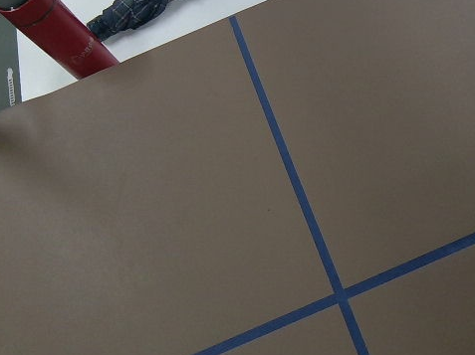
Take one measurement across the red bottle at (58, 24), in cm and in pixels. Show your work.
Physical size ≈ 5.9 cm
Edge pixels: (38, 45), (71, 13)
Apparent size = √((71 − 38)² + (45 − 13)²) = 46 px
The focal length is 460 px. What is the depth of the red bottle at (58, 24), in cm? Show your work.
Depth = focal length × physical size / apparent size = 460 × 5.9 / 46 = 59.0 cm
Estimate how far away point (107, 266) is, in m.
0.522
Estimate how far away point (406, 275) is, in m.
0.463
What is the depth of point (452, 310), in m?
0.443
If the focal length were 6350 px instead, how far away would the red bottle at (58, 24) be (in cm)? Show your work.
Depth = focal length × physical size / apparent size = 6350 × 5.9 / 46 = 814.5 cm
